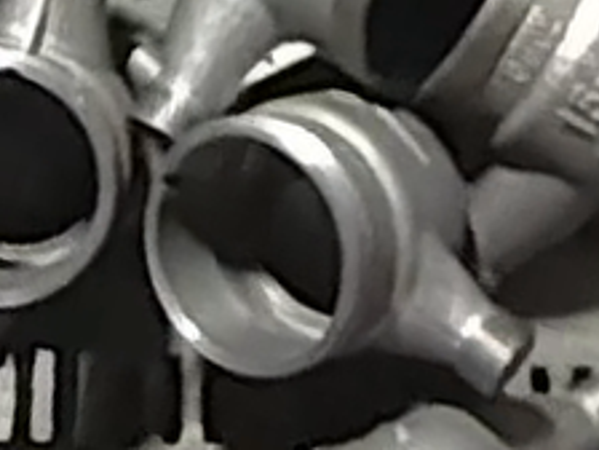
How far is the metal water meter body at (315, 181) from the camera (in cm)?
56.3
